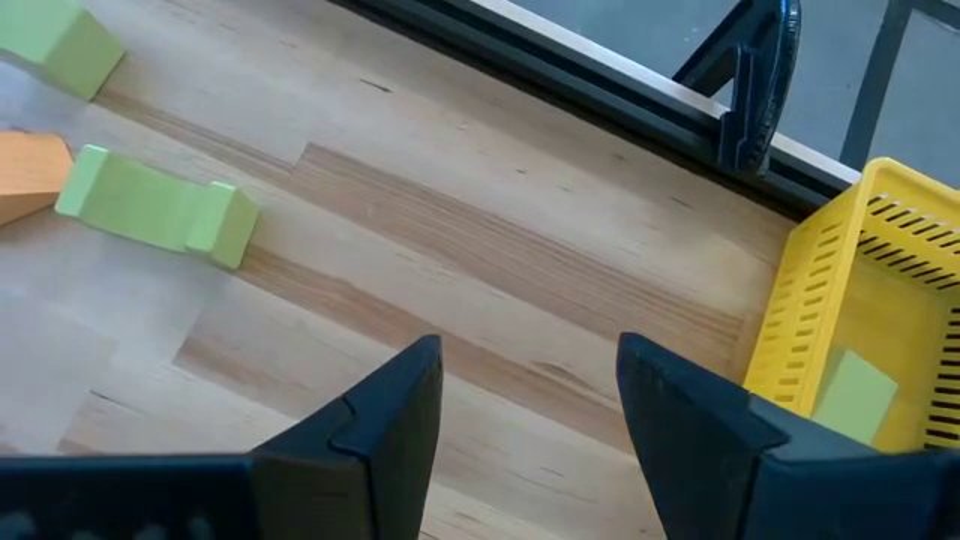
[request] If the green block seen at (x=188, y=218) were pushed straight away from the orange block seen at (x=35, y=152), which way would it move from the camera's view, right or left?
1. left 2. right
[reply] 2. right
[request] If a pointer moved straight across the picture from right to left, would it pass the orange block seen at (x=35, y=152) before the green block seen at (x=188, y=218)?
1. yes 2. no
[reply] 2. no
